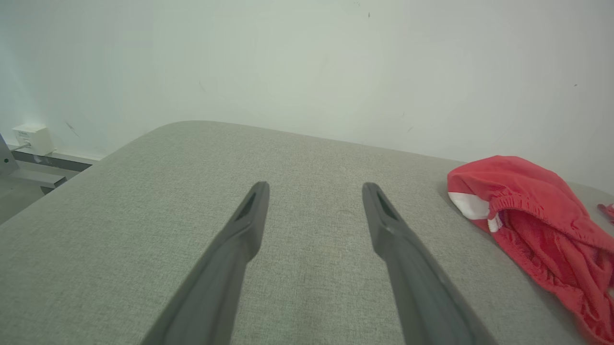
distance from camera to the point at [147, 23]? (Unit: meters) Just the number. 0.551
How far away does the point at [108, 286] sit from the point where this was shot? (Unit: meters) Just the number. 0.183
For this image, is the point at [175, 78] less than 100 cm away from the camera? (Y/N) Y
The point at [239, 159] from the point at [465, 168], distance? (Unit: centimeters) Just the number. 32.8
